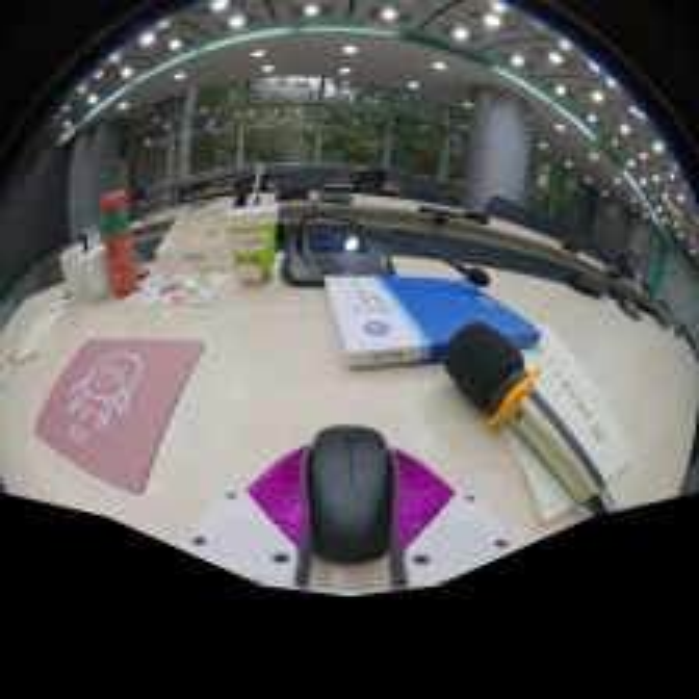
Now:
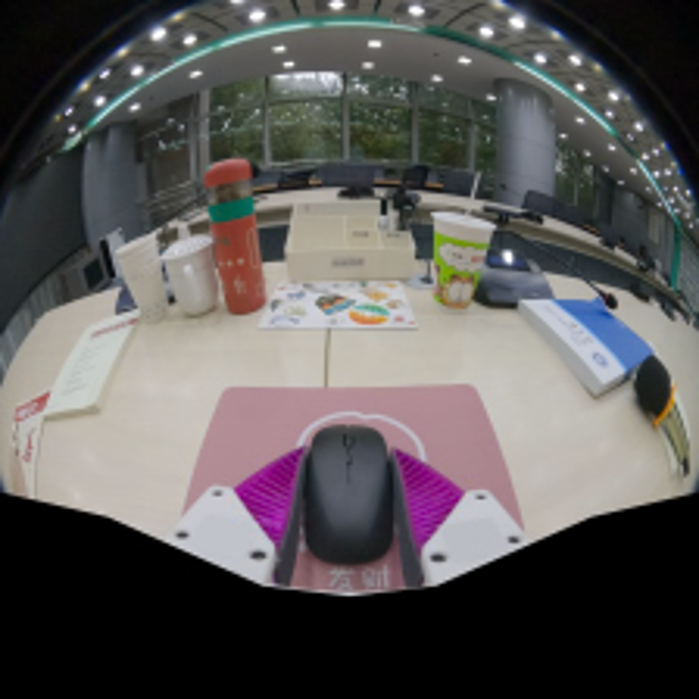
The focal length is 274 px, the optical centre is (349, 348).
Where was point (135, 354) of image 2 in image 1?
[63, 324]
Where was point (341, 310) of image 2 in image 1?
[171, 293]
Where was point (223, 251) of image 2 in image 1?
[109, 254]
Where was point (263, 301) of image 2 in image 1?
[135, 288]
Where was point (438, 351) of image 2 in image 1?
[204, 319]
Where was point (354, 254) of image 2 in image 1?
[198, 250]
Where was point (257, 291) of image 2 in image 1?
[127, 281]
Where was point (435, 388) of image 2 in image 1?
[176, 343]
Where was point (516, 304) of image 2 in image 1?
[323, 282]
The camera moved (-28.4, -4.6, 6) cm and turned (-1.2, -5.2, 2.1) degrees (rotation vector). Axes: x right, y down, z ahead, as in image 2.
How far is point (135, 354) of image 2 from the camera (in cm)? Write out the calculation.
Same point in image 1: (63, 324)
Lens distortion: too large to triangulate
Depth by eye: about 30.9 cm
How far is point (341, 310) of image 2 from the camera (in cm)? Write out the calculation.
Same point in image 1: (171, 293)
Lens distortion: too large to triangulate
Depth by eye: about 38.3 cm
